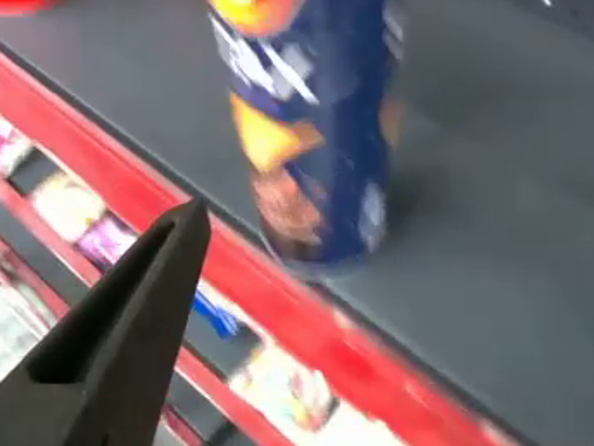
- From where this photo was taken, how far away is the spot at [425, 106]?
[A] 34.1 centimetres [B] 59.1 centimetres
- [A]
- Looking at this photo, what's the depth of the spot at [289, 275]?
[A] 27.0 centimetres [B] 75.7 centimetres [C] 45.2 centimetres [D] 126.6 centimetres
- [A]
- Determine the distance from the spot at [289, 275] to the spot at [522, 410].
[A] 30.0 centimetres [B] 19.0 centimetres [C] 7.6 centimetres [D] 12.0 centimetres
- [D]
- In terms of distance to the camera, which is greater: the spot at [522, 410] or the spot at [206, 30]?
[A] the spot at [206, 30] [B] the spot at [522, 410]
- [A]
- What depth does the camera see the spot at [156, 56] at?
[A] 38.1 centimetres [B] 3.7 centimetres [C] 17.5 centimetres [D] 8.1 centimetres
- [A]
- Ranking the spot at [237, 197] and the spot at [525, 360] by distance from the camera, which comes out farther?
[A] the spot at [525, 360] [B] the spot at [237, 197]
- [B]
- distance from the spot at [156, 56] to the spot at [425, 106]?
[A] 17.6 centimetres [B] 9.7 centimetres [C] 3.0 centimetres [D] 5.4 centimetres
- [A]
